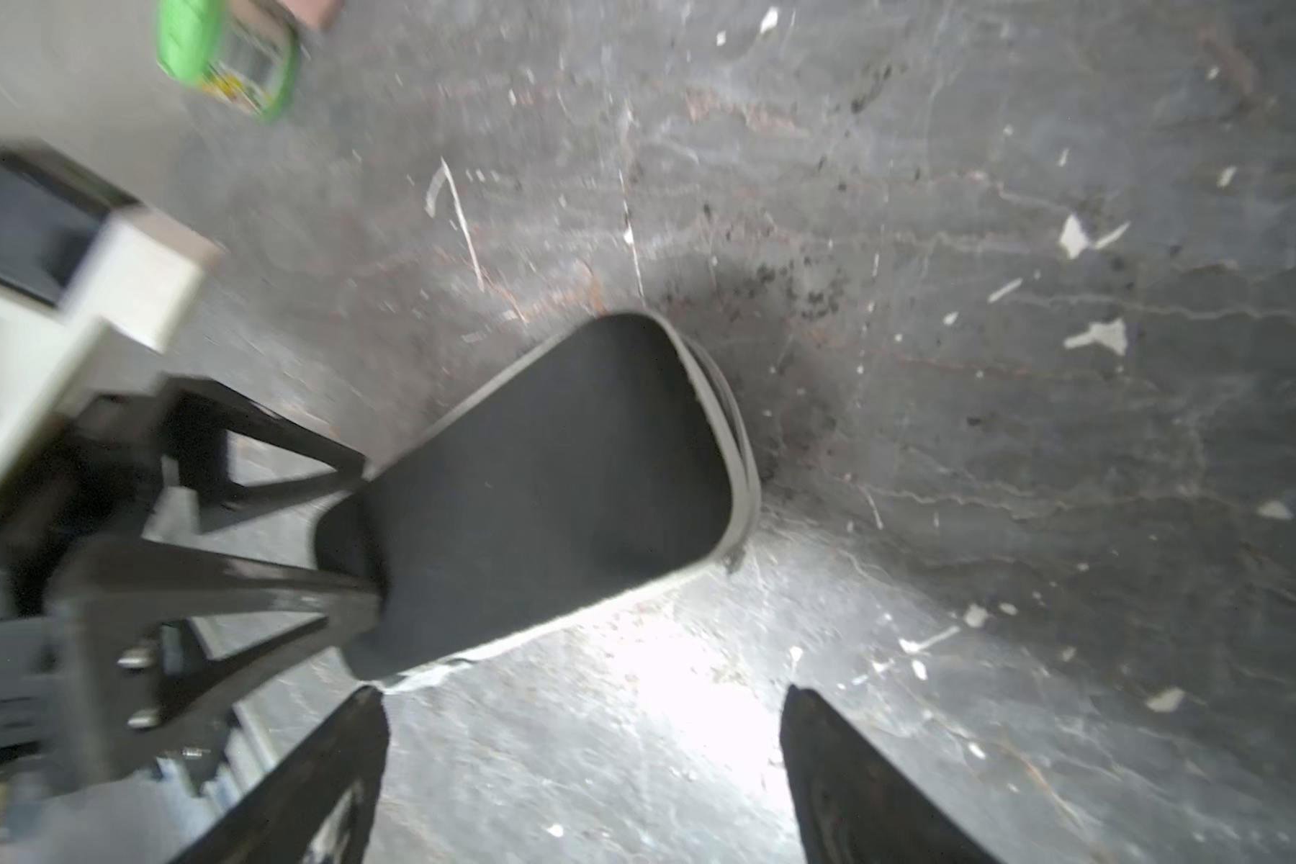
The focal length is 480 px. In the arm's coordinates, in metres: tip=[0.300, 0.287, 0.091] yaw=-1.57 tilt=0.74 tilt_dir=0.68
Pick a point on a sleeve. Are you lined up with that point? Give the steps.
Sleeve: at (546, 485)
Going straight down, the gripper lands at: (712, 611)
Error right in the image: about -0.033 m
Error up in the image: about 0.040 m
Image right, in the arm's axes = (cos(yaw), sin(yaw)) = (cos(-1.57), sin(-1.57)) = (0.001, -1.000)
Image up, in the arm's axes = (-sin(yaw), cos(yaw)) = (1.000, 0.001)
Move = error right * image right + error up * image up = -0.033 * (0.001, -1.000) + 0.040 * (1.000, 0.001) = (0.040, 0.033) m
Target = tip + move = (0.300, 0.287) + (0.040, 0.033) = (0.340, 0.320) m
Length of the move = sqrt(0.040^2 + 0.033^2) = 0.052 m
Lined up (within 0.02 m)? 0.052 >= 0.02, so no
